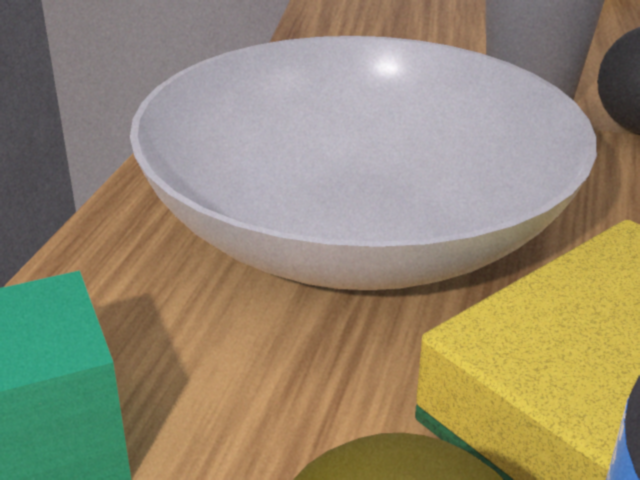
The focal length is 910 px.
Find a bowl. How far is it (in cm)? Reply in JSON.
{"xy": [362, 158], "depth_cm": 44.6}
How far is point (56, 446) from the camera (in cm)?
26.2
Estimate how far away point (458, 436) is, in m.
0.290
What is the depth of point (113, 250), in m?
0.387
